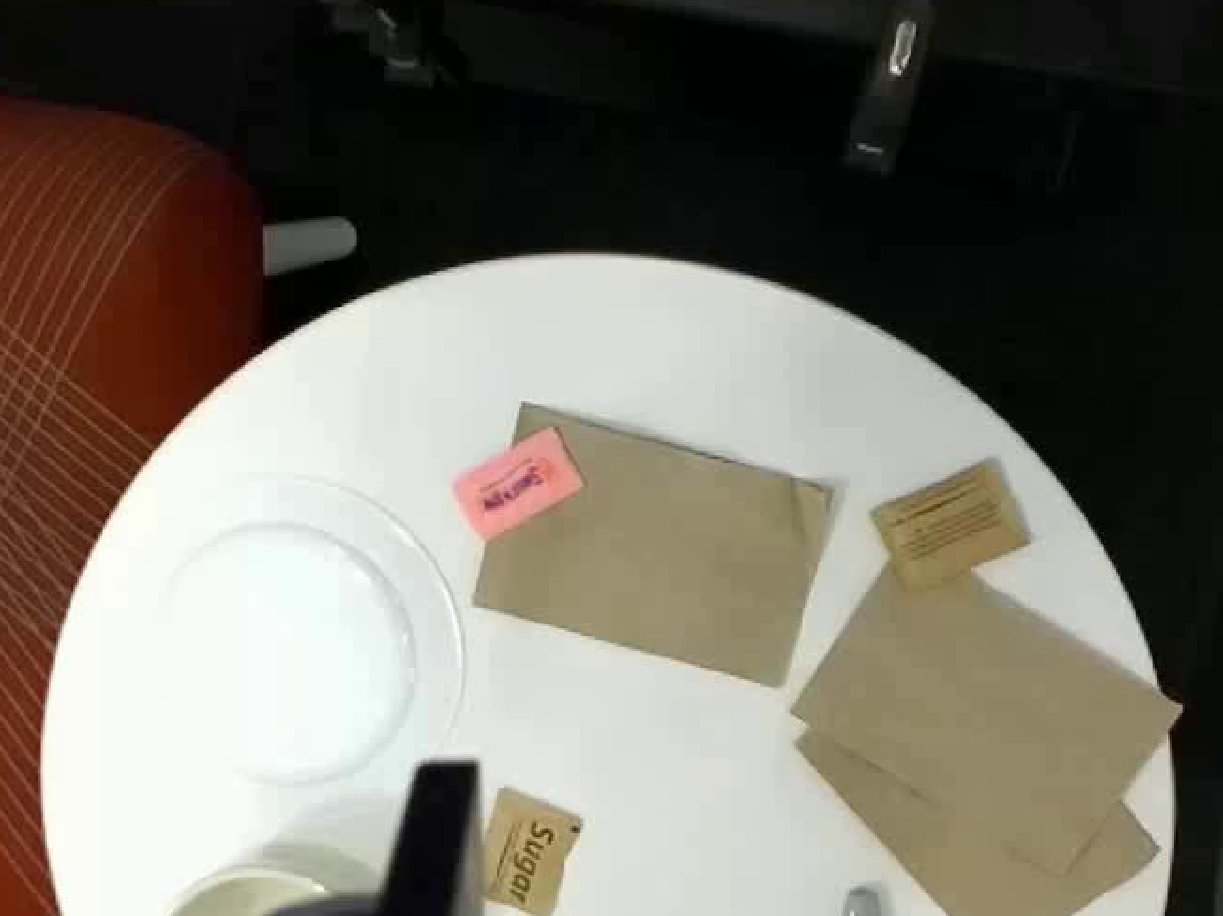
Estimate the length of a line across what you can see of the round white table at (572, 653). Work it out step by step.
Real span ≈ 57.1 cm
Endpoints: (98, 540), (1172, 797)
Span in pixels = √((1172 − 98)² + (797 − 540)²) = 1104 px
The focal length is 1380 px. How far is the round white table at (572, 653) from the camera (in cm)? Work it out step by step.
Depth = focal length × real span / span in pixels = 1380 × 57.1 / 1104 = 71.4 cm
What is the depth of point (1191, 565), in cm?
146.0
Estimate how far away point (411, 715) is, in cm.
73.2
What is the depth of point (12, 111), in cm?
99.1
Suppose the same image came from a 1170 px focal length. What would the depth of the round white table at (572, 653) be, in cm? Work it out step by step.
Depth = focal length × real span / span in pixels = 1170 × 57.1 / 1104 = 60.5 cm
